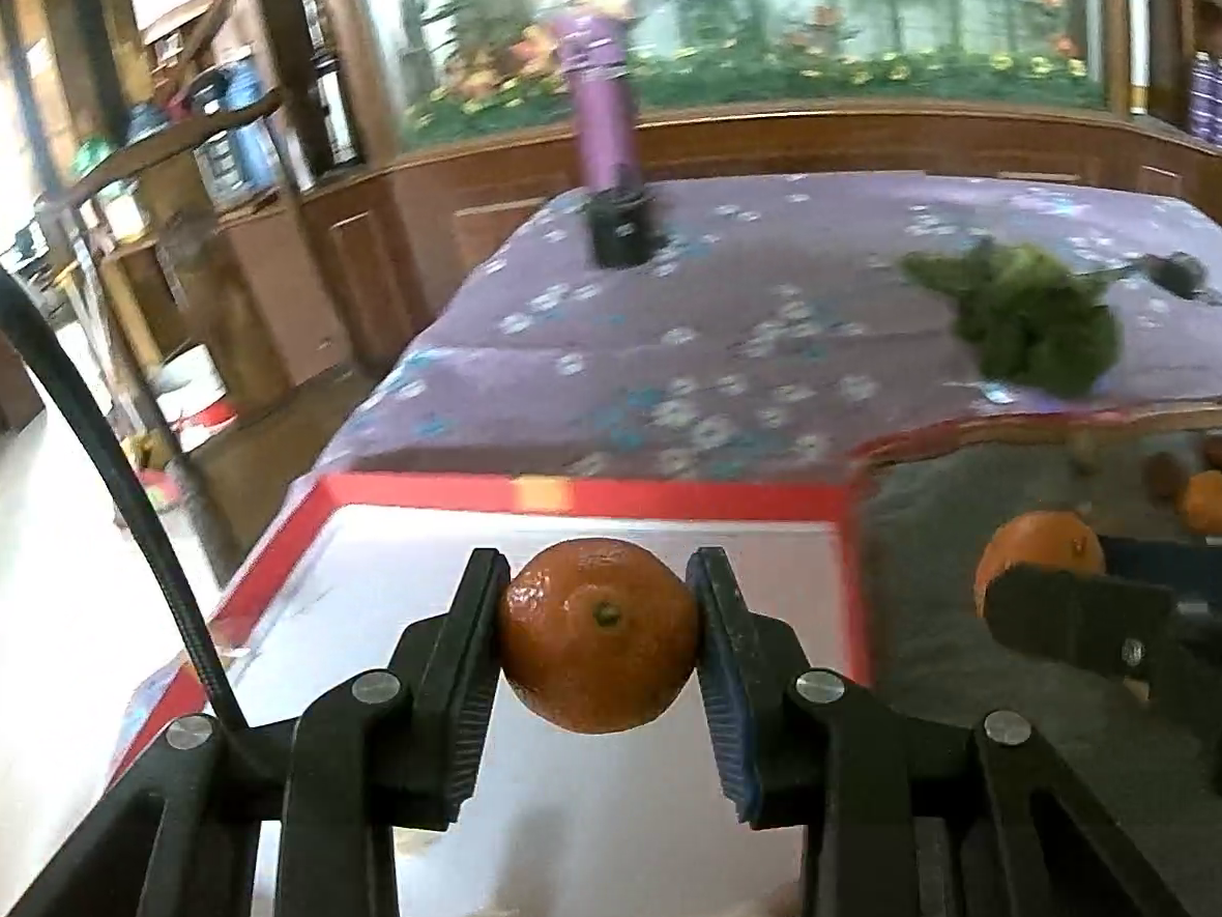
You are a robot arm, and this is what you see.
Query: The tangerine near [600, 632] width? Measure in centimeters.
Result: Somewhere near 3.1 cm.
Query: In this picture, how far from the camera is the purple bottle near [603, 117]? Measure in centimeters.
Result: 54.8 cm.
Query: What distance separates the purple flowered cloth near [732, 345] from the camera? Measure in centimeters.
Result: 41.5 cm from the camera.
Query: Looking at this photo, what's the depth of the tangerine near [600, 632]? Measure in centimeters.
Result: That's 8.9 cm.
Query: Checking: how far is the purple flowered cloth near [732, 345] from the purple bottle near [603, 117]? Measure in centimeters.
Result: approx 27.3 cm
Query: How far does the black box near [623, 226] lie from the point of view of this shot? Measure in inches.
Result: It's about 20.8 in away.
